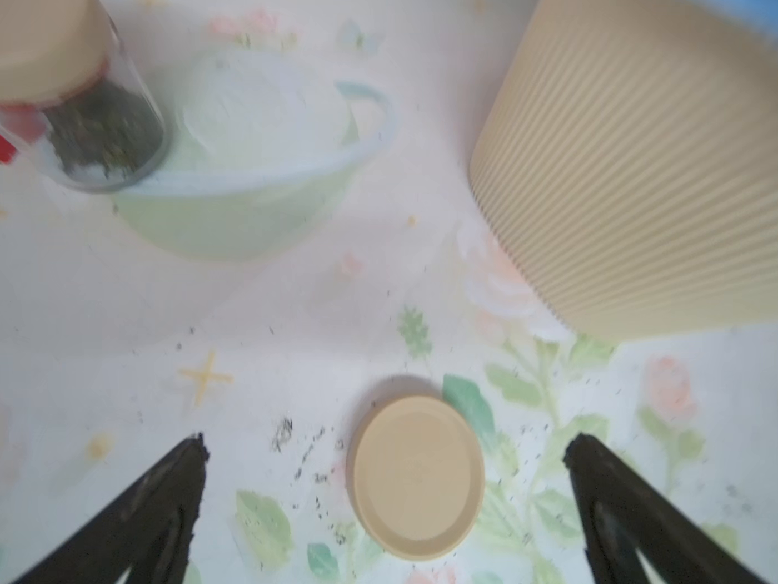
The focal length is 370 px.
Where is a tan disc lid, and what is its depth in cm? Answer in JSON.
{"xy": [417, 469], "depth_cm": 22.9}
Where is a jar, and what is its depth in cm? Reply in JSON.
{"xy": [1, 21], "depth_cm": 18.2}
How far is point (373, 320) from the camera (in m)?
0.26
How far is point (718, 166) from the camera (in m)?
0.14
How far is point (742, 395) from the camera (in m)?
0.28
